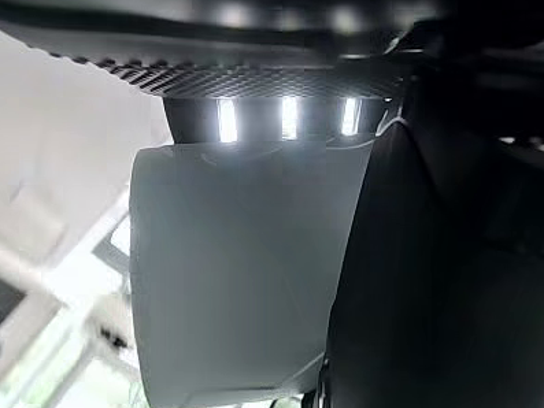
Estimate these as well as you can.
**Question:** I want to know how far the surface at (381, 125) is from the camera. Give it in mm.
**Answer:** 106 millimeters

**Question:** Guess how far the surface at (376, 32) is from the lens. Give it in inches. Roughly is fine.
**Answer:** 2 inches

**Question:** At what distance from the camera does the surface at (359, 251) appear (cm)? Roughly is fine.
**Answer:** 8 centimeters

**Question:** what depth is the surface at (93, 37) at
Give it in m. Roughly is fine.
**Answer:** 0.06 meters

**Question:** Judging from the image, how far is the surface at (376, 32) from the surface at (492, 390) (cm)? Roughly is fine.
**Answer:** 6 centimeters

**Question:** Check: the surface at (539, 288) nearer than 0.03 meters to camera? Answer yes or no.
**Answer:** no

